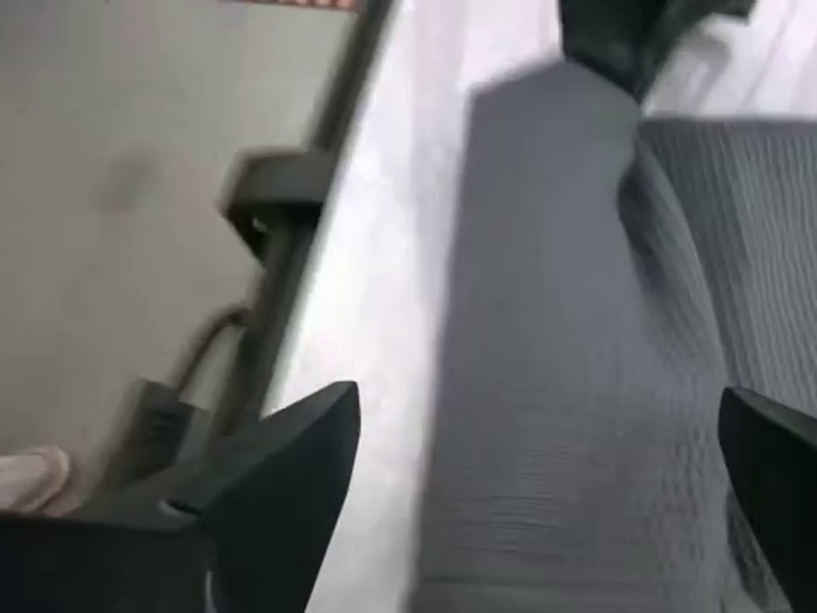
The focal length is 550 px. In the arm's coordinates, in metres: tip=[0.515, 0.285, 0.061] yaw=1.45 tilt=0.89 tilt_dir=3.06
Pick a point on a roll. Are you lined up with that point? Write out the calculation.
Roll: at (542, 424)
Going straight down, the gripper lands at: (536, 471)
Gap right in the image ~ 0.002 m
Gap up in the image ~ 0.013 m
Image right, in the arm's axes = (cos(yaw), sin(yaw)) = (cos(1.45), sin(1.45)) = (0.121, 0.993)
Image up, in the arm's axes = (-sin(yaw), cos(yaw)) = (-0.993, 0.121)
Move = gap right * image right + gap up * image up = 0.002 * (0.121, 0.993) + 0.013 * (-0.993, 0.121) = (-0.013, 0.004) m
New position = tip + move = (0.515, 0.285) + (-0.013, 0.004) = (0.502, 0.289) m
Distance to move = sqrt((-0.013)**2 + 0.004**2) = 0.014 m
Lined up (within 0.02 m)? 0.014 < 0.02, so yes
